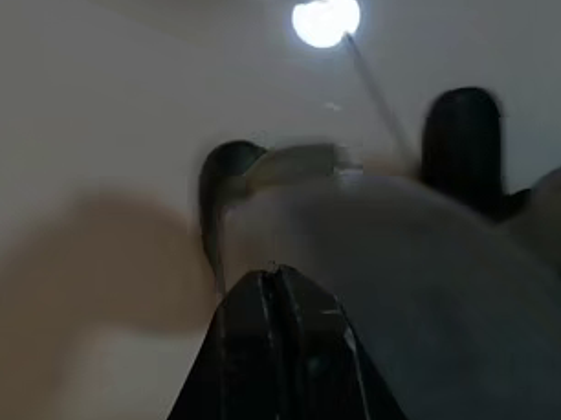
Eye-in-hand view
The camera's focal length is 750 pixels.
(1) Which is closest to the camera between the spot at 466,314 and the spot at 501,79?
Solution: The spot at 466,314
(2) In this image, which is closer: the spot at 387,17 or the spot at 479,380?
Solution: The spot at 479,380
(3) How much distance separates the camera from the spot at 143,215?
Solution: 23.6 inches
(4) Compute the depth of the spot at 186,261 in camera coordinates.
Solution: 23.8 inches
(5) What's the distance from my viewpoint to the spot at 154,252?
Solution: 23.7 inches
